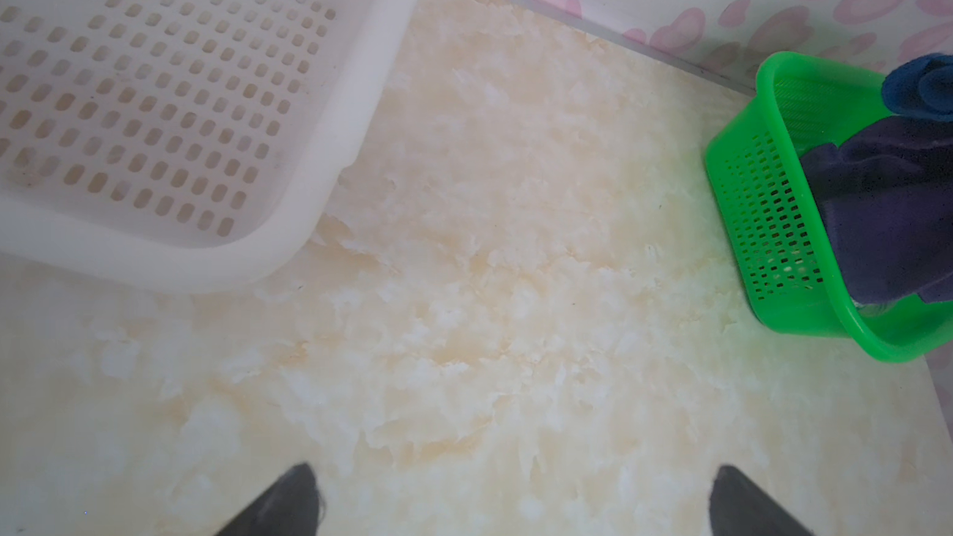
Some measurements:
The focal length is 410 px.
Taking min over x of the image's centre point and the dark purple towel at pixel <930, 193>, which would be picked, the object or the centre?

the centre

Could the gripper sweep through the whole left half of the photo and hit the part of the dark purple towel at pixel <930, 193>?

no

